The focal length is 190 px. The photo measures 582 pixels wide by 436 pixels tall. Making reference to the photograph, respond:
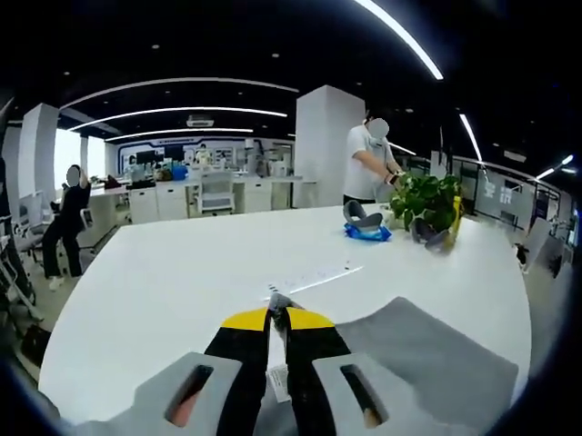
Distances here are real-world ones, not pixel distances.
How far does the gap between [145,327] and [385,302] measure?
443 mm

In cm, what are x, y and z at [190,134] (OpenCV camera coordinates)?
(-301.3, -277.1, 520.3)

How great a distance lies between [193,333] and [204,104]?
17.530ft

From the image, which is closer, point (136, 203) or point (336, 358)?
point (336, 358)

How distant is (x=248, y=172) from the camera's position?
3449 millimetres

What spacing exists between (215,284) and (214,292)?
0.084 feet

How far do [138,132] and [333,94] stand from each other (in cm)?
576.7

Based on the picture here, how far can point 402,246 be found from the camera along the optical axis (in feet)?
1.971

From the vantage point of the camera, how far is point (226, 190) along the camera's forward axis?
2507 millimetres

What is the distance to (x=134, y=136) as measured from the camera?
4380mm

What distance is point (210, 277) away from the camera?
15.48 inches

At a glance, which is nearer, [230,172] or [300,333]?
[300,333]

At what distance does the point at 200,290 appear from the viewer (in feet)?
1.132

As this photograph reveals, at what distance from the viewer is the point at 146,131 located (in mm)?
4471

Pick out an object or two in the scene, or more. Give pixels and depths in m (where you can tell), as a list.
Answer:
- gray towel (427, 354)
- white table (182, 263): 0.434 m
- plant (427, 202): 0.609 m

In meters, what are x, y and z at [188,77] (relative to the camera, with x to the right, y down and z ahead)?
(-1.840, -2.760, 2.580)

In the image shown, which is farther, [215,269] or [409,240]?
[409,240]

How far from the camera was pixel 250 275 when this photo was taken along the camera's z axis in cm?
41.7
